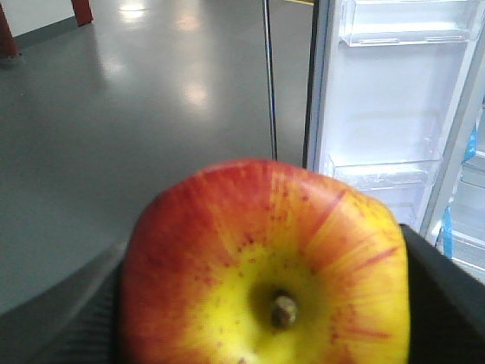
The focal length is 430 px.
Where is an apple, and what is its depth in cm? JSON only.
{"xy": [264, 267], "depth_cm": 8.8}
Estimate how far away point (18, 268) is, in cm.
171.8
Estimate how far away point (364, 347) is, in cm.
8.3
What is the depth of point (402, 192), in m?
1.170
